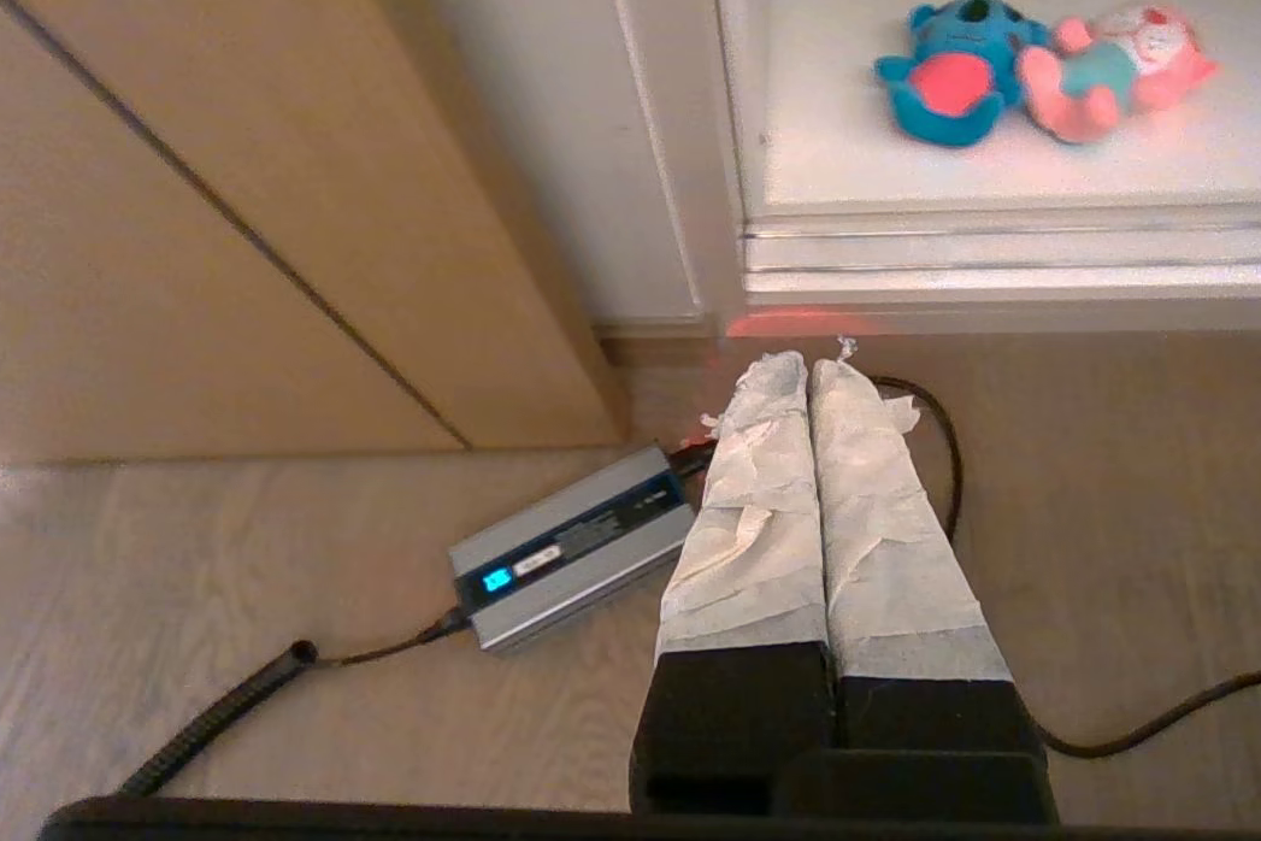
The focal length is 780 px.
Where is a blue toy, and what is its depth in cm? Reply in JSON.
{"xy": [950, 83], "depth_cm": 74.4}
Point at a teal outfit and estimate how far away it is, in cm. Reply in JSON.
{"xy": [1101, 65], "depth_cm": 73.2}
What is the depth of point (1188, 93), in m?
0.787
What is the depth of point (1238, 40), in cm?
80.9
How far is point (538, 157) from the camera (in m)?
0.574
